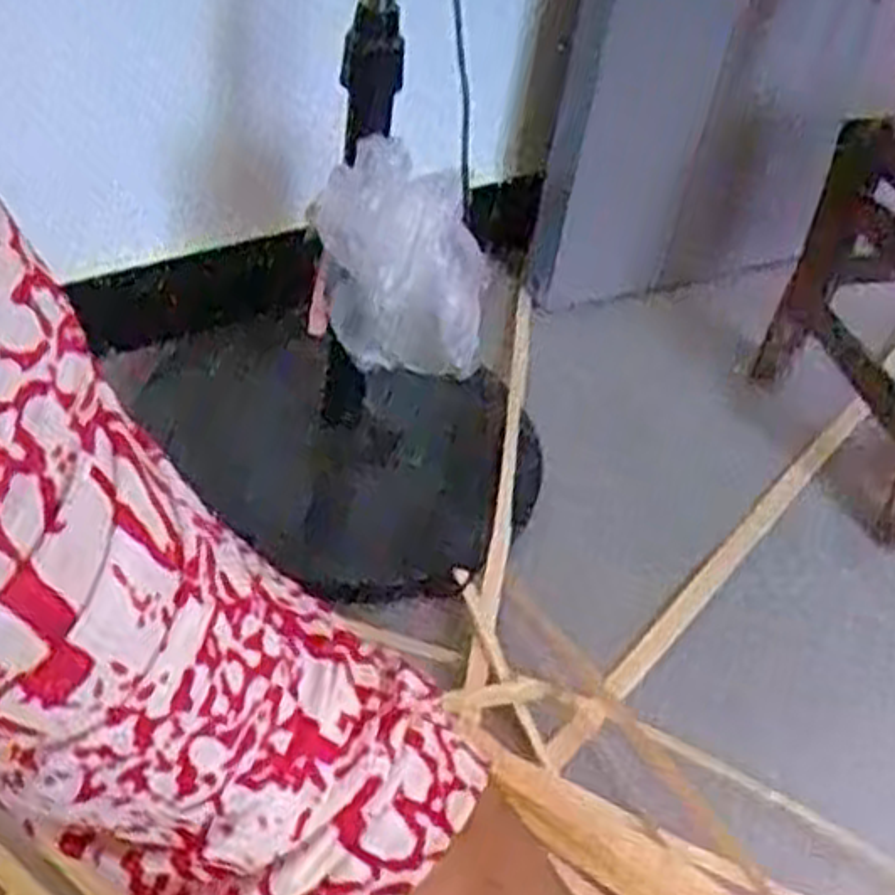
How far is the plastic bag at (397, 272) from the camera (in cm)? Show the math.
Edge pixels: (377, 135), (425, 374)
True size ≈ 20.1 cm
Size in the image = sqrt((425 - 377)^2 + (374 - 135)^2) = 244 px
Focal length ≈ 1280 px
Distance = focal length * true size / size in the image = 1280 * 20.1 / 244 = 105.4 cm
